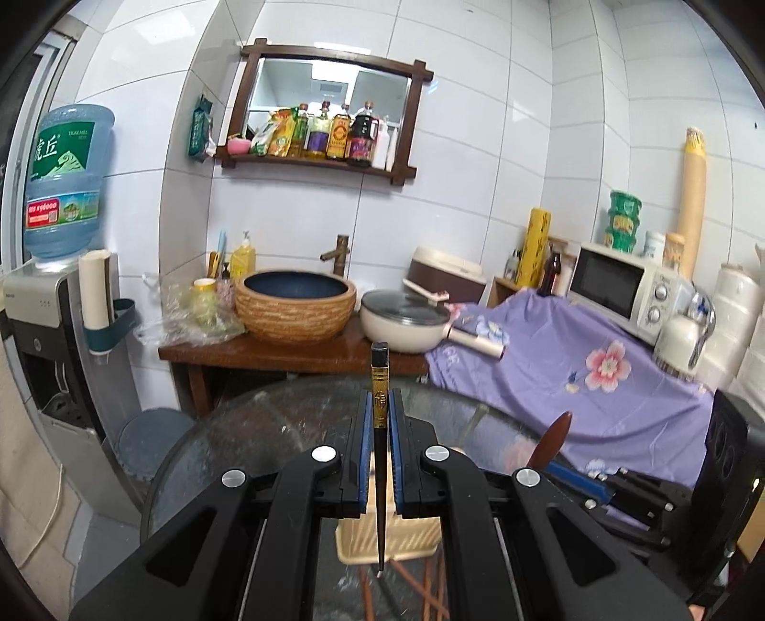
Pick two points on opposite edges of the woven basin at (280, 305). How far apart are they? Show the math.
Actual size ≈ 34.4 cm
Opposite edges: (235, 305), (353, 308)
Size in pixels = sqrt((353 - 235)^2 + (308 - 305)^2) = 118 px
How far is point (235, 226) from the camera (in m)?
0.991
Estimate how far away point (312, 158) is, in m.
0.892
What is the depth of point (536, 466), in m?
0.154
